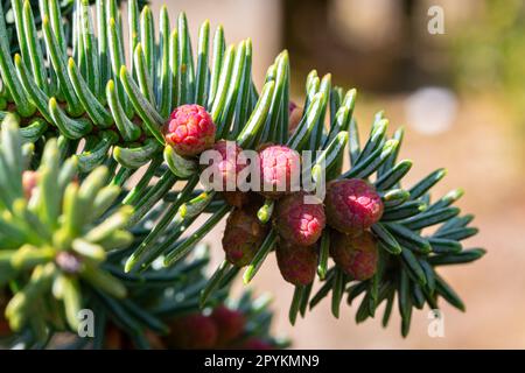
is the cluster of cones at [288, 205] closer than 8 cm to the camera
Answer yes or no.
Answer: No.
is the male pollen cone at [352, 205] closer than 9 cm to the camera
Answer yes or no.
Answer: No.
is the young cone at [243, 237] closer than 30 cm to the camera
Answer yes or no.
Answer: Yes.
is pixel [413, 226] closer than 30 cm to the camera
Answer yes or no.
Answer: Yes.
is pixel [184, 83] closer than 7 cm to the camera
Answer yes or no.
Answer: No.
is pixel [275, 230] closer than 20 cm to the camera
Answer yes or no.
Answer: Yes.
